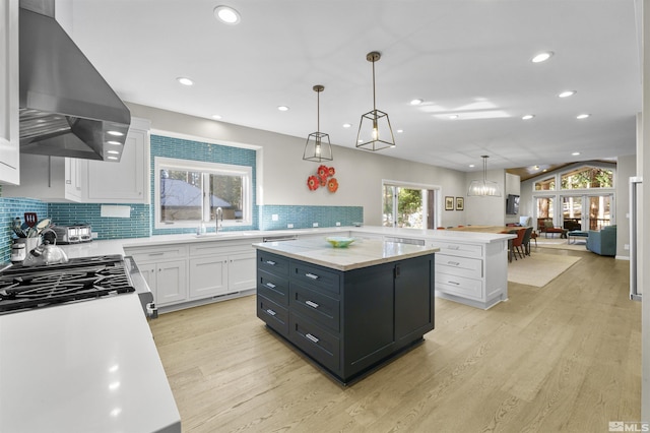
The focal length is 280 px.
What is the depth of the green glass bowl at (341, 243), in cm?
270.5
